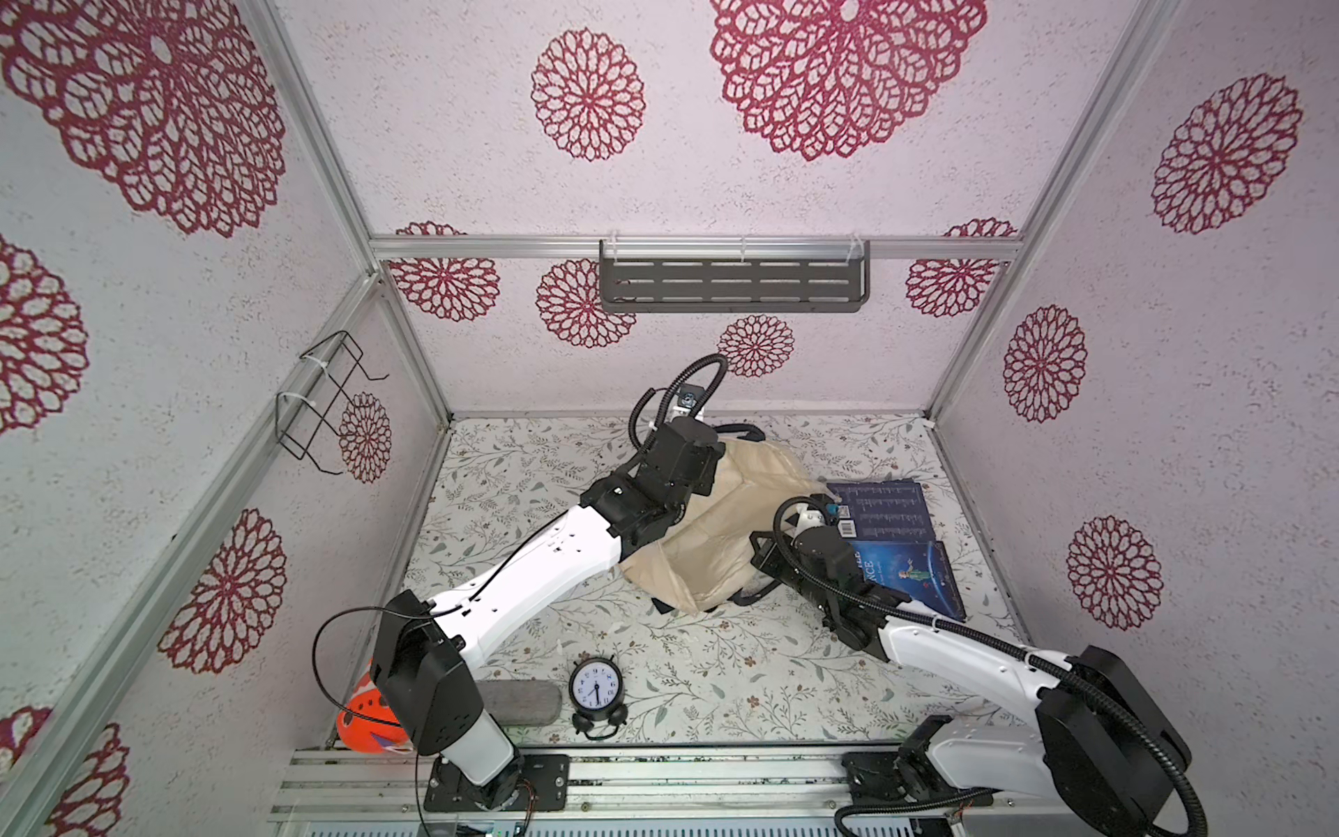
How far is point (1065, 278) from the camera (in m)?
0.872
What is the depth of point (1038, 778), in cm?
50.3
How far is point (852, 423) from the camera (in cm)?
122.7
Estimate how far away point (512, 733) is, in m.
0.803
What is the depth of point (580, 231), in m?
0.939
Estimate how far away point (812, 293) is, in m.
0.955
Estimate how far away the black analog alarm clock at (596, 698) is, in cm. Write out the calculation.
Edges: (571, 700), (621, 696)
Real size ≈ 7.7 cm
Size in pixels = sqrt((621 - 571)^2 + (700 - 696)^2) = 50 px
Focal length ≈ 520 px
Distance from the camera = focal length * real size / size in pixels = 520 * 7.7 / 50 = 80.1 cm
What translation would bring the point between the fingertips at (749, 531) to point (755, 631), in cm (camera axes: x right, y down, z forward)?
1.8, 18.0, 4.7
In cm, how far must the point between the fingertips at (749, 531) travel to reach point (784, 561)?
19.5
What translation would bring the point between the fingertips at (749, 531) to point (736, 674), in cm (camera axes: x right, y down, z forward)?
-2.0, 23.6, 0.4
